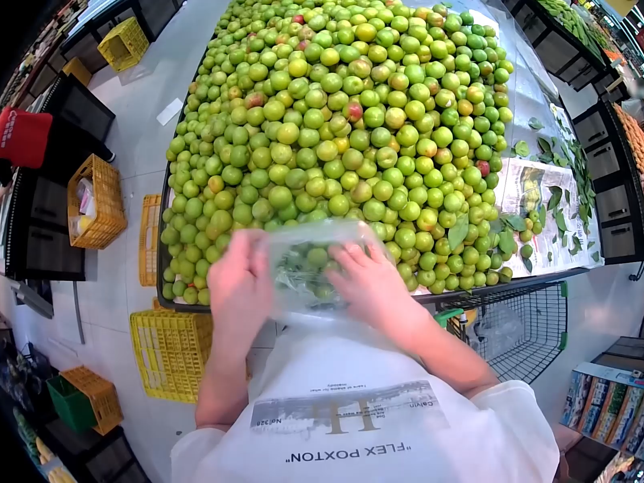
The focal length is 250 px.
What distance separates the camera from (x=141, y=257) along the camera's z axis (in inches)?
34.04

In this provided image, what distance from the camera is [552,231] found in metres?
0.548

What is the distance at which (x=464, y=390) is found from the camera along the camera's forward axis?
11.02 inches

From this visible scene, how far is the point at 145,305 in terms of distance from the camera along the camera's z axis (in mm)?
1437

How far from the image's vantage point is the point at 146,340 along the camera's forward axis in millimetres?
806

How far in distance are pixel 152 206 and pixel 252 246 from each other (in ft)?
3.087

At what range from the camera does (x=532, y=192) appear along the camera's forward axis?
1.777ft

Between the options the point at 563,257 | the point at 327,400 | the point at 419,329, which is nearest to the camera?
the point at 327,400

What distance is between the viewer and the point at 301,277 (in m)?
0.448

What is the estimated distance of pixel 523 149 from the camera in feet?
1.650

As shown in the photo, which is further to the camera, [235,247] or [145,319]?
[145,319]

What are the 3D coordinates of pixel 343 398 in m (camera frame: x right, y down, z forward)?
(0.018, 0.163, 0.222)

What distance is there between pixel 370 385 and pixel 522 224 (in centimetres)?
63.3

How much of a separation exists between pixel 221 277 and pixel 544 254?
82.4 cm

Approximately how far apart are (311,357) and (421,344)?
0.475 feet

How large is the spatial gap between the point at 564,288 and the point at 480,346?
53.7 centimetres

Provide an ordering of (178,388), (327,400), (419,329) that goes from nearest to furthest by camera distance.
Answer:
(327,400)
(419,329)
(178,388)

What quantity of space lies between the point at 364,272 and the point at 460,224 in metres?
0.267

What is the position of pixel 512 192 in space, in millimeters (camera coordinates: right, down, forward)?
(539, -144, 546)

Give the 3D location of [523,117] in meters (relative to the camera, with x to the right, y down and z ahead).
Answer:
(0.557, -0.361, 0.465)

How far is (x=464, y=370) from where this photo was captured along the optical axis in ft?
0.935

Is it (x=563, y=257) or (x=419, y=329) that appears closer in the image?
(x=419, y=329)

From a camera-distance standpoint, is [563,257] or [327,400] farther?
[563,257]
